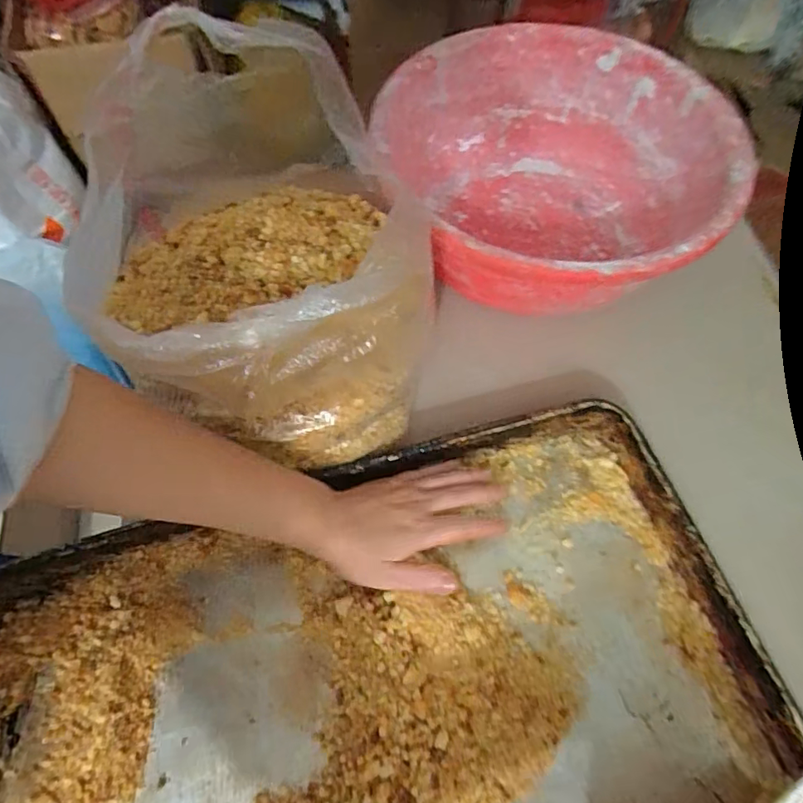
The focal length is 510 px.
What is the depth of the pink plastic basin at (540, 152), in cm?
59.8
